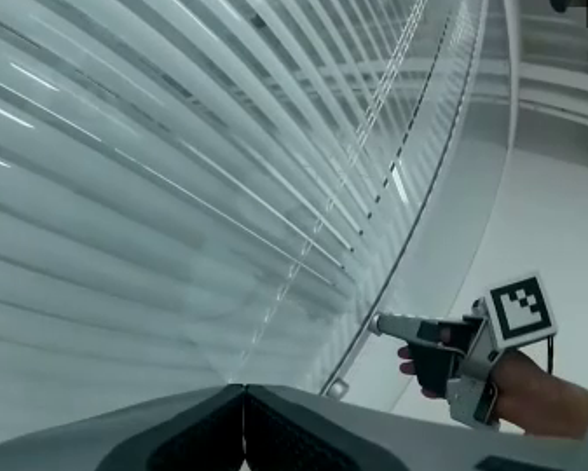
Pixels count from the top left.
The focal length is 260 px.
What distance separates the point at (180, 346) from the camera? Give it in mm.
Approx. 158mm
What distance separates the point at (95, 266) from the camera? Give it in mm.
Approx. 103mm
What distance separates the point at (136, 279) from the camera? Give it in mm.
Approx. 122mm
What distance separates the point at (82, 264) from the camera? Give it in mm.
Approx. 99mm
